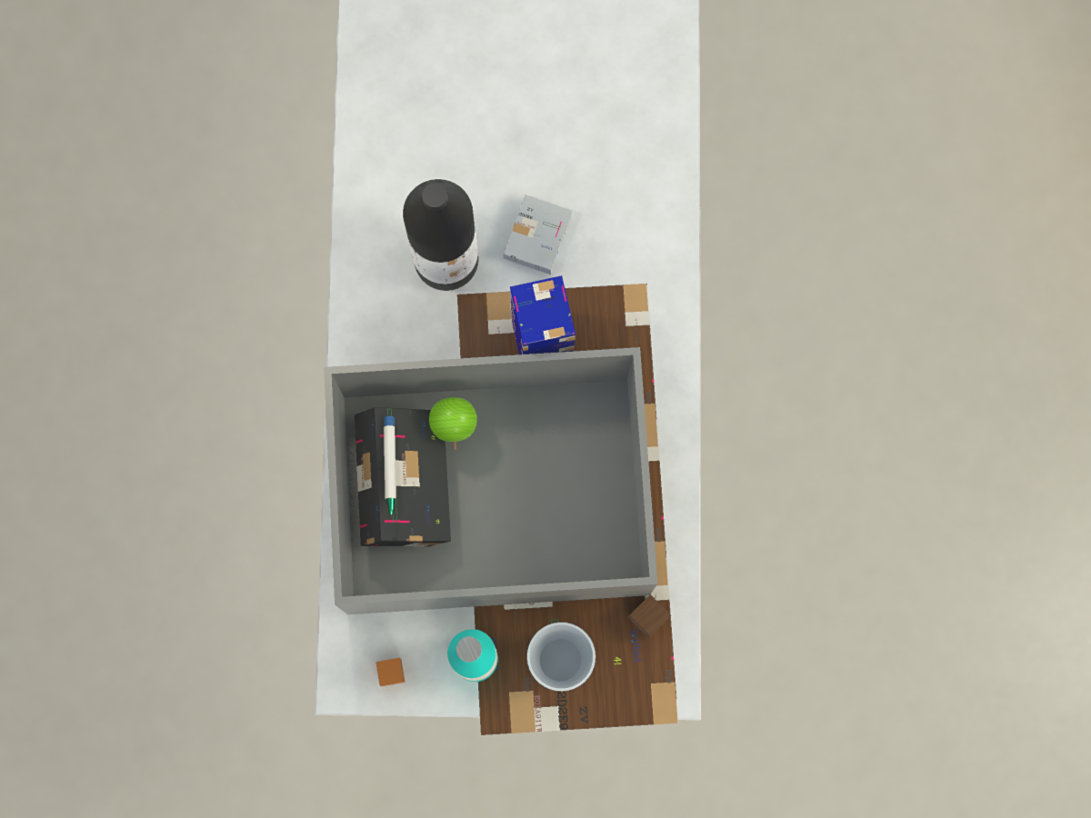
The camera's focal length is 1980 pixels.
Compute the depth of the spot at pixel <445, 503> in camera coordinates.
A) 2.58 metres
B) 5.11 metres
A)
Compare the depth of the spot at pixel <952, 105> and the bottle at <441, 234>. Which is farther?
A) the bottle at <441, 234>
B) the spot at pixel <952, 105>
B)
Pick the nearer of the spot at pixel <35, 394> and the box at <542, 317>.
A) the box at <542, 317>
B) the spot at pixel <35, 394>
A)
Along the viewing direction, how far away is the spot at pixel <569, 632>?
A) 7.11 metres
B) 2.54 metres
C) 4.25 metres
B)
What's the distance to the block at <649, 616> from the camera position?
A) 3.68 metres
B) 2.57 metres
B)
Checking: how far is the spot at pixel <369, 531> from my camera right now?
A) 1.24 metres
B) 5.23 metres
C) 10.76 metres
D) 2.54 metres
D)
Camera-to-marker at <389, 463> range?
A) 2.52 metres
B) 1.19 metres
A)
